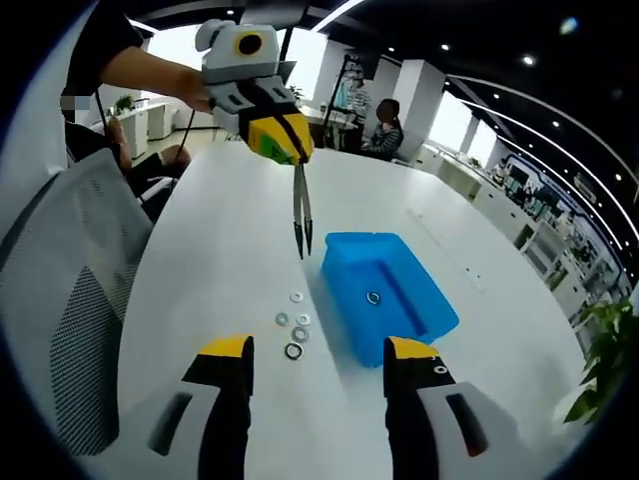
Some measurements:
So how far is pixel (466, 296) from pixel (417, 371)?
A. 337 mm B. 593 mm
A. 337 mm
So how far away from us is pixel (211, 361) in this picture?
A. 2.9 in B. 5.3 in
A. 2.9 in
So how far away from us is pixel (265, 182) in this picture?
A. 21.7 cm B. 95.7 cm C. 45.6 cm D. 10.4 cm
C. 45.6 cm
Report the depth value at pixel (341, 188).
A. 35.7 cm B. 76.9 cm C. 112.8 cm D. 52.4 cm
D. 52.4 cm
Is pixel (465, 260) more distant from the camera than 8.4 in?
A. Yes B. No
A. Yes
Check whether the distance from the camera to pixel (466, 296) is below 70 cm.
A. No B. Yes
B. Yes
